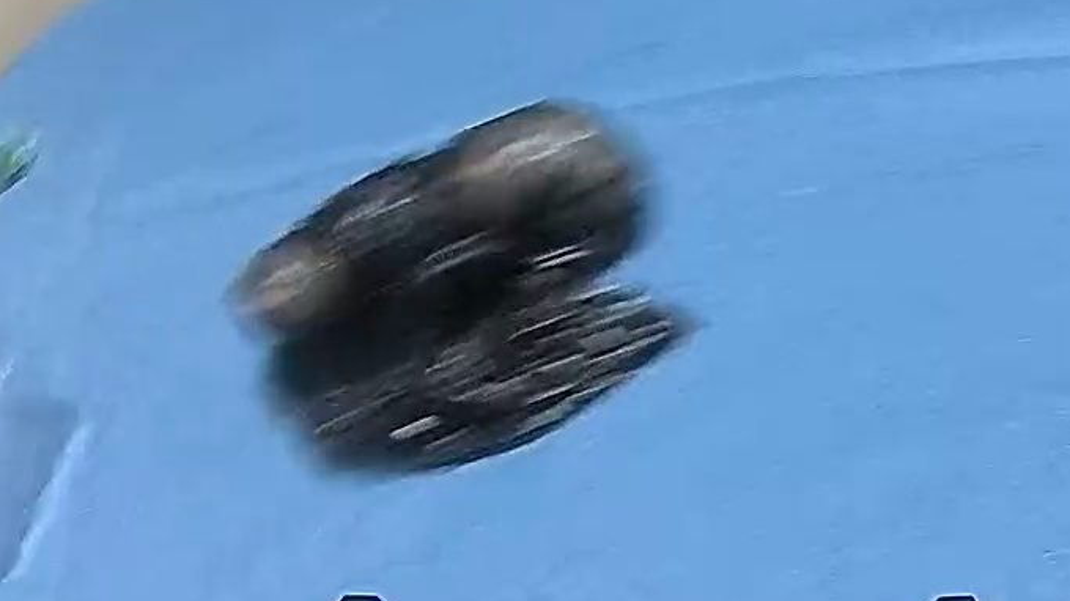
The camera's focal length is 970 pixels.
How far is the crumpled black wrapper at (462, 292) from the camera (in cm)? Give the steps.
Actual size ≈ 8.6 cm
Opposite edges: (403, 159), (530, 443)
Size in pixels = sqrt((530 - 403)^2 + (443 - 159)^2) = 311 px
Depth = focal length * actual size / size in pixels = 970 * 8.6 / 311 = 26.8 cm
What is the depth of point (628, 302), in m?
0.268
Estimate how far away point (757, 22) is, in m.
0.354
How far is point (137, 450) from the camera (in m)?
0.299
